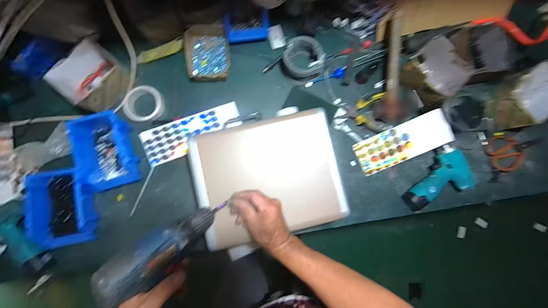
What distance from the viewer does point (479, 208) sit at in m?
1.438

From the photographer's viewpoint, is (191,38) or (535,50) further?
(535,50)

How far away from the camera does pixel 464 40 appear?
0.605m

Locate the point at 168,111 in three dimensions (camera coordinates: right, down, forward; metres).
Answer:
(-0.301, -0.122, 0.671)

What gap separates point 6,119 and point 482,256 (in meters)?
2.476

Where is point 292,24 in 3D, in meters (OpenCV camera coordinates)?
(0.053, -0.371, 0.677)

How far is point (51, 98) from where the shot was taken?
2.094 feet

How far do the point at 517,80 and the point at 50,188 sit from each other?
4.060 feet

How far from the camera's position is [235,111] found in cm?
65.7

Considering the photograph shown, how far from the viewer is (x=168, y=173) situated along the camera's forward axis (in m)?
0.652

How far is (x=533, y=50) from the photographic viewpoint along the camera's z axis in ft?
2.347

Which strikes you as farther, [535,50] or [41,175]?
[535,50]

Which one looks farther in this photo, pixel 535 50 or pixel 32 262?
pixel 535 50

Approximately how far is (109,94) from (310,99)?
0.534 metres

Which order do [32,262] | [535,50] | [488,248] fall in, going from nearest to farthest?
1. [32,262]
2. [535,50]
3. [488,248]

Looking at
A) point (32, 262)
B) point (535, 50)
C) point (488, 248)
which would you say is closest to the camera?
point (32, 262)

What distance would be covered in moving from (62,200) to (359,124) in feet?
2.735

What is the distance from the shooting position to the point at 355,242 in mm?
1642

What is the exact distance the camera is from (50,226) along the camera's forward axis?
0.582 m

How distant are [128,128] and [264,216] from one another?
46.8 centimetres

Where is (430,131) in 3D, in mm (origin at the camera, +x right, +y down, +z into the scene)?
(429, -61, 649)

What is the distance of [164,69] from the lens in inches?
26.14

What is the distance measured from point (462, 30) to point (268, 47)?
0.507m
